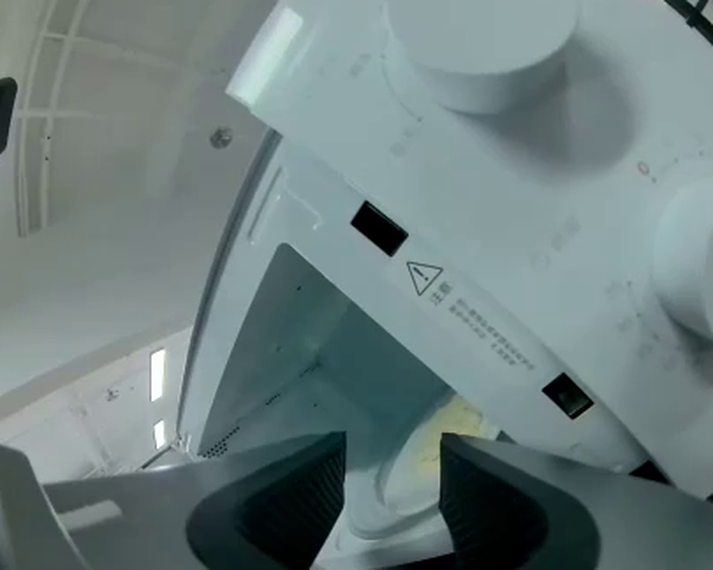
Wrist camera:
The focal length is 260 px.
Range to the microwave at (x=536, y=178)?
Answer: Around 4.8 cm
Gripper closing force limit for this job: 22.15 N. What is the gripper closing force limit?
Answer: 22.15 N
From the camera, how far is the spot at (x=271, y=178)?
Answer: Around 11.8 cm
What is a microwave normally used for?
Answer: Heating food
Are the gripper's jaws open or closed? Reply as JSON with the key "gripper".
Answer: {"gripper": "open"}
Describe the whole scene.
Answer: A wrist camera looks at a white appliance with round knobs, tilted in the view, with its door open and a warning label on its frame. Two dark gripper fingers come in from the bottom edge, and something pale yellow on a white dish is visible between them. Pale surfaces and a few bright light strips fill the left side.
